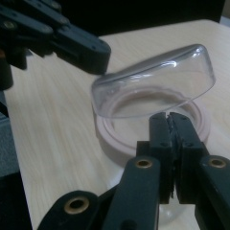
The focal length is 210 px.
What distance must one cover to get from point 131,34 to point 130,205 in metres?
0.536

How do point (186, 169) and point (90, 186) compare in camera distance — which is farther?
point (90, 186)

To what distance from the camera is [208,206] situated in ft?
0.202

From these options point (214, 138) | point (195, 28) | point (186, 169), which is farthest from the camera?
point (195, 28)

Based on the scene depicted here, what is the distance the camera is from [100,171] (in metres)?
0.220

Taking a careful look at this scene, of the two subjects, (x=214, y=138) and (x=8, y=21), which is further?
(x=214, y=138)

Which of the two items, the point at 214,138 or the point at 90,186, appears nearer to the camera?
the point at 90,186

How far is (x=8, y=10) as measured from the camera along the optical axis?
0.158 metres

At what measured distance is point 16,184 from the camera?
0.375 m

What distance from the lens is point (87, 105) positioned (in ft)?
1.018

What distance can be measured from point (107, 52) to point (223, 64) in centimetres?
32.1

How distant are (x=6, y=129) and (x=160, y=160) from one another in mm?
1322

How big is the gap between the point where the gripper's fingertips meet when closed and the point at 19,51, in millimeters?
110

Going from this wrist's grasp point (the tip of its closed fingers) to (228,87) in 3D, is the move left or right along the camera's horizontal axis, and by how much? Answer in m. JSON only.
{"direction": "right", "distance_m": 0.162}

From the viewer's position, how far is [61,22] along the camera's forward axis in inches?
6.71

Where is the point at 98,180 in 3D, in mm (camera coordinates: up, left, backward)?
(-65, 16, -212)

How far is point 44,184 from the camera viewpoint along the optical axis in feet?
0.706

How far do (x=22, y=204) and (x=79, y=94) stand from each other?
0.580 feet

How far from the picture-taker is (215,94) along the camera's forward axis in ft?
1.019

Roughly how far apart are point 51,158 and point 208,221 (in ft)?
0.673

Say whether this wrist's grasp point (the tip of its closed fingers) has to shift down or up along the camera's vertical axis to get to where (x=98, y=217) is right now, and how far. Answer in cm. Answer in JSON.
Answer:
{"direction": "down", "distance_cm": 2.0}

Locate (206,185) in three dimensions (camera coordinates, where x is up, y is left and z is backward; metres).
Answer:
(-0.021, -0.027, -0.059)

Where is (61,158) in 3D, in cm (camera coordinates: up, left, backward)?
(-4.8, 5.7, -23.9)

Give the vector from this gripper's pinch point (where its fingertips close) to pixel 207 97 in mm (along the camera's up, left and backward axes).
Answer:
(34, -117, -197)

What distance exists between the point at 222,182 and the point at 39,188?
0.194 metres

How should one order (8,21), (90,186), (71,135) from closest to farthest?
(8,21) < (90,186) < (71,135)

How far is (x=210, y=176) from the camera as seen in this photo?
2.32 inches
